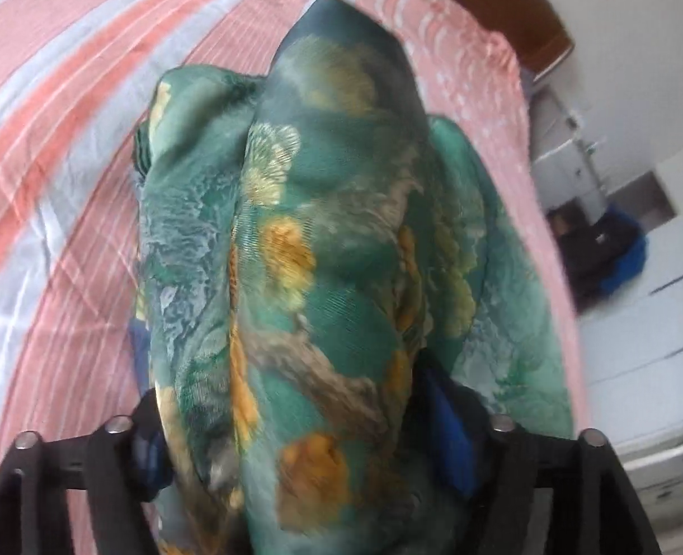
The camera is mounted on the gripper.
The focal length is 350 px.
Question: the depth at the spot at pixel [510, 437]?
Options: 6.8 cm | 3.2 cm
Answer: 6.8 cm

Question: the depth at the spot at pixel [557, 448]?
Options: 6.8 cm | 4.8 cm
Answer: 6.8 cm

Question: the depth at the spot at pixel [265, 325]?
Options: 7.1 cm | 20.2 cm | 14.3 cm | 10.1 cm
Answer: 7.1 cm

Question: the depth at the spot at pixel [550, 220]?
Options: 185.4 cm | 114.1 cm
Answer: 185.4 cm

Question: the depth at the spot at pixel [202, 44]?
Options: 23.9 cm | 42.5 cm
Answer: 23.9 cm

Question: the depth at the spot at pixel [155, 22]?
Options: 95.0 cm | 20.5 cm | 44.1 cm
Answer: 20.5 cm

